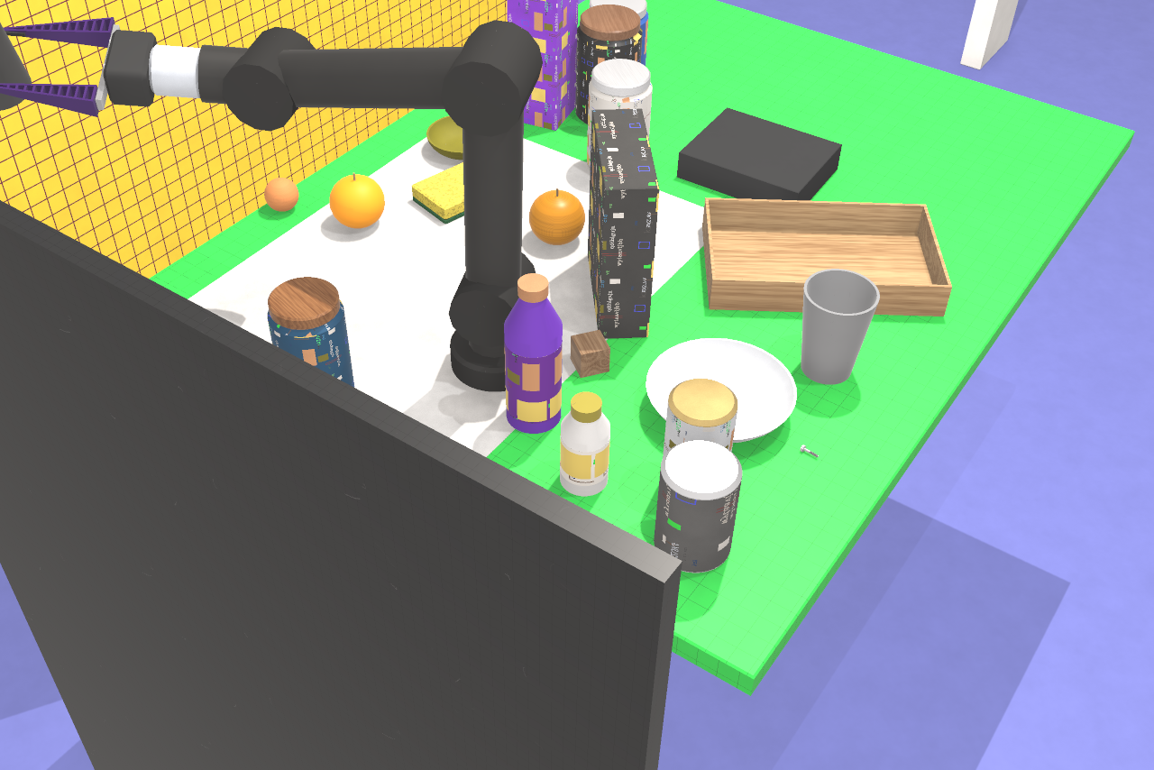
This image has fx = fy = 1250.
How far is the tray at x=817, y=237 from where the picture was taken? Round it. Answer: 1.6m.
How far is the box at x=757, y=159 from where the picture was taken? Round it. Answer: 1.6m.
How far is the bowl at x=735, y=369 from where the picture was taken? Round it. Answer: 1.4m.
How far is the ball at x=281, y=194 from where the picture was taken? Round it. Answer: 1.6m.
